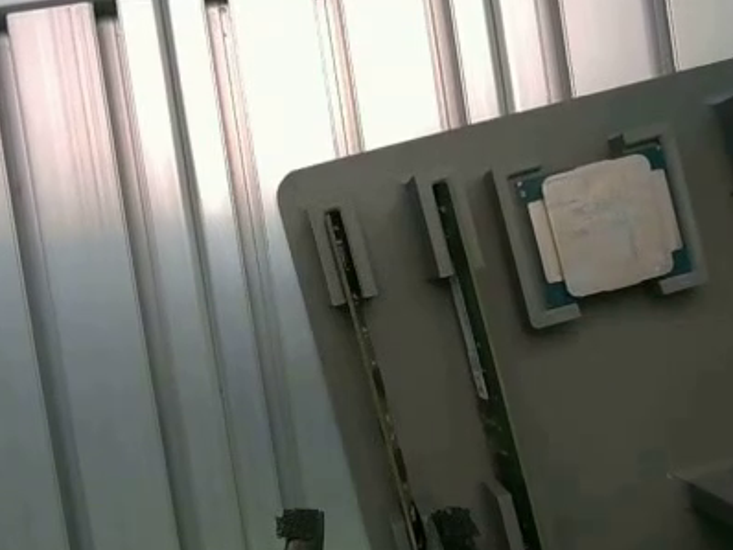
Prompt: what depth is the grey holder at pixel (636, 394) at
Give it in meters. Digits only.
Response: 0.263

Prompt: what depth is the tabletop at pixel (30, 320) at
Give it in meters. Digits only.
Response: 0.260

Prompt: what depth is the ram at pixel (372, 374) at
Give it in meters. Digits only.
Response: 0.255

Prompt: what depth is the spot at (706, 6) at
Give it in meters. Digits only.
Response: 0.279

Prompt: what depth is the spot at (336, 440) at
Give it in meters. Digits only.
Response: 0.262

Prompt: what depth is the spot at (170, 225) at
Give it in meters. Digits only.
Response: 0.264

